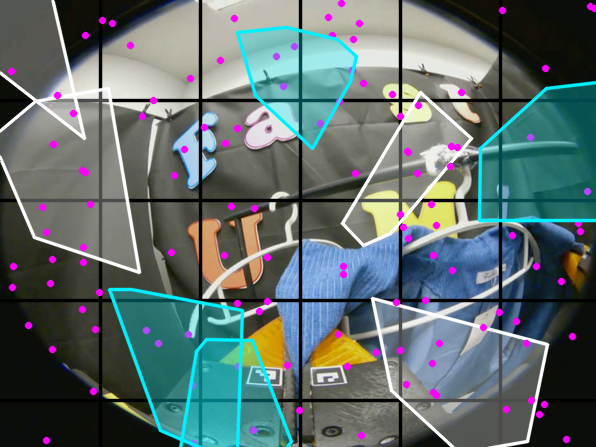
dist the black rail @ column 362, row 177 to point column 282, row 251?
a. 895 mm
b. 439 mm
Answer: b.
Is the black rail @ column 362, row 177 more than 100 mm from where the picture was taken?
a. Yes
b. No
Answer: a.
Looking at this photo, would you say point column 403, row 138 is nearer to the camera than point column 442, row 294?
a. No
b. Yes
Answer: a.
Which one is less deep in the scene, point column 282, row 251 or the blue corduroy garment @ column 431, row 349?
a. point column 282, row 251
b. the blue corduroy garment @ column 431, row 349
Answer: b.
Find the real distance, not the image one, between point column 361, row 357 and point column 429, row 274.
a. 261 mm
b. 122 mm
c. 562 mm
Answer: b.
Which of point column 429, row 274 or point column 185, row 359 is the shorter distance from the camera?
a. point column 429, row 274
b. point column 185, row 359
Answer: a.
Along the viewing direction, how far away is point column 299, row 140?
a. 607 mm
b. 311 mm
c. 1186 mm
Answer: a.
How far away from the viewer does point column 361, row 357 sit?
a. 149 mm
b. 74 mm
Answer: b.
